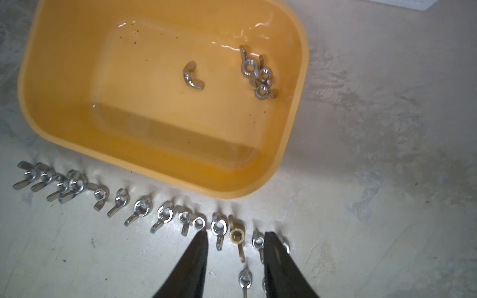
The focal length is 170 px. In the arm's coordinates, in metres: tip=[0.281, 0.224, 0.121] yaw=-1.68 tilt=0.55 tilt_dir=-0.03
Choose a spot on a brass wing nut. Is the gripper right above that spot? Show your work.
Brass wing nut: pixel (235, 236)
Going straight down, the gripper lands at: (240, 199)
Error right in the image ≈ -0.006 m
Error up in the image ≈ -0.040 m
Image right, in the arm's axes = (cos(yaw), sin(yaw)) = (cos(-1.68), sin(-1.68)) = (-0.109, -0.994)
Image up, in the arm's axes = (-sin(yaw), cos(yaw)) = (0.994, -0.109)
Move = error right × image right + error up × image up = -0.006 × (-0.109, -0.994) + (-0.040) × (0.994, -0.109) = (-0.039, 0.010) m
Target = tip + move = (0.281, 0.224) + (-0.039, 0.010) = (0.242, 0.234) m
Length of the move = √((-0.039)² + 0.010²) = 0.040 m
Lined up (within 0.02 m)? 0.040 ≥ 0.02, so no
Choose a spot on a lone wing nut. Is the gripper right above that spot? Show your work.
Lone wing nut: pixel (188, 78)
Going straight down, the gripper lands at: (240, 199)
Error right in the image ≈ -0.064 m
Error up in the image ≈ 0.138 m
Image right, in the arm's axes = (cos(yaw), sin(yaw)) = (cos(-1.68), sin(-1.68)) = (-0.109, -0.994)
Image up, in the arm's axes = (-sin(yaw), cos(yaw)) = (0.994, -0.109)
Move = error right × image right + error up × image up = -0.064 × (-0.109, -0.994) + 0.138 × (0.994, -0.109) = (0.144, 0.049) m
Target = tip + move = (0.281, 0.224) + (0.144, 0.049) = (0.425, 0.273) m
Length of the move = √(0.144² + 0.049²) = 0.152 m
Lined up (within 0.02 m)? 0.152 ≥ 0.02, so no
